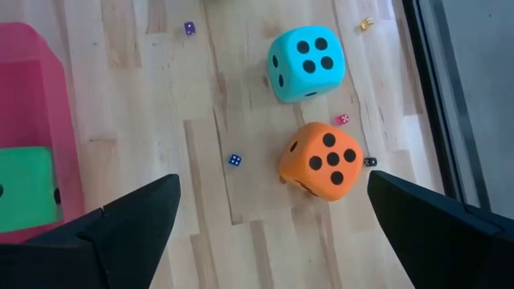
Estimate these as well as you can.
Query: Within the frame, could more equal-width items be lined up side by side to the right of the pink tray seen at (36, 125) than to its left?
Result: Yes
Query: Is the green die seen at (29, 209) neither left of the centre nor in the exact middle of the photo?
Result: No
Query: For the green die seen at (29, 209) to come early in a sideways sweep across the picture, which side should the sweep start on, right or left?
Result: Left
